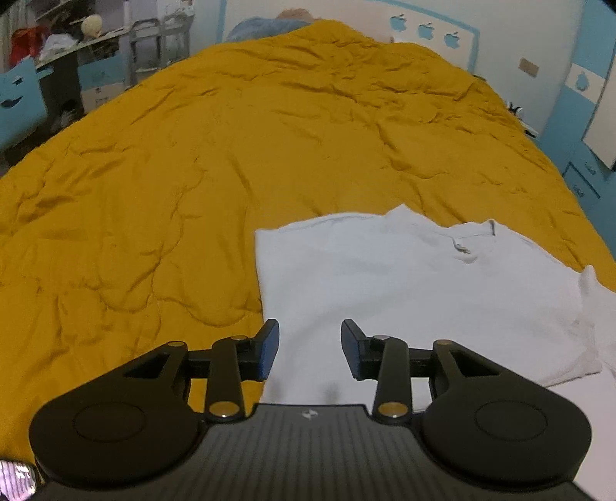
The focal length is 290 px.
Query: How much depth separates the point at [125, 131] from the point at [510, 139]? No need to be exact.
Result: roughly 29cm
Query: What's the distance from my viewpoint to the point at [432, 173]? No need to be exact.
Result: roughly 48cm
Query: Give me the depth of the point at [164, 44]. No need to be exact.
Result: roughly 116cm
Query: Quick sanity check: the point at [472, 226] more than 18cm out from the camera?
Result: yes
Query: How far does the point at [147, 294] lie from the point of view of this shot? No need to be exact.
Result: roughly 25cm
